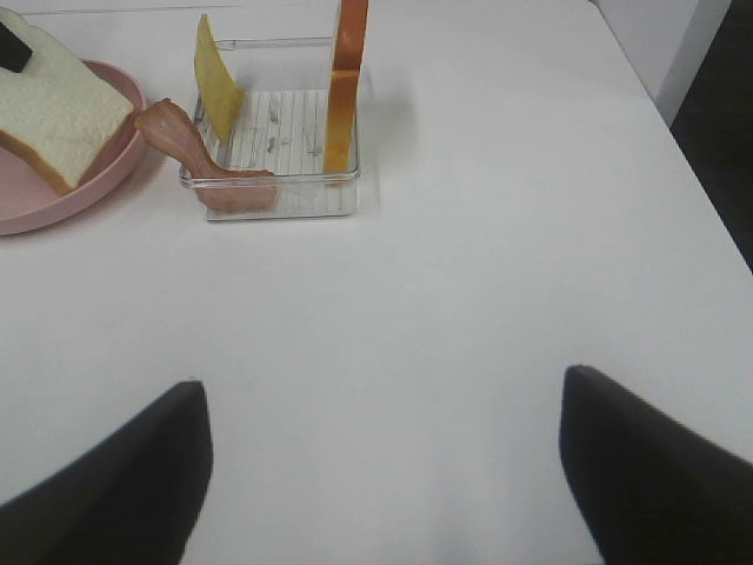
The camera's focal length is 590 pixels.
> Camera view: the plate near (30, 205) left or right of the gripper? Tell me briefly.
Left, that's it.
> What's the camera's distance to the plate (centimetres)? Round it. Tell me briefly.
Maybe 47 cm.
